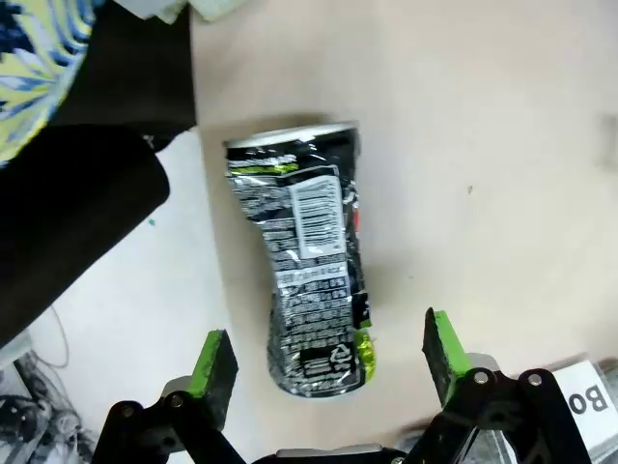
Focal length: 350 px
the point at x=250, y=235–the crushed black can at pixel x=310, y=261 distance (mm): 51
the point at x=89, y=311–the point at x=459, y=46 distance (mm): 1348
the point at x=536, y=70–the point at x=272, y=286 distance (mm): 189
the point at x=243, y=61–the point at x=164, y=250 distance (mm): 1014
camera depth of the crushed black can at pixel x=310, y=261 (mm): 126
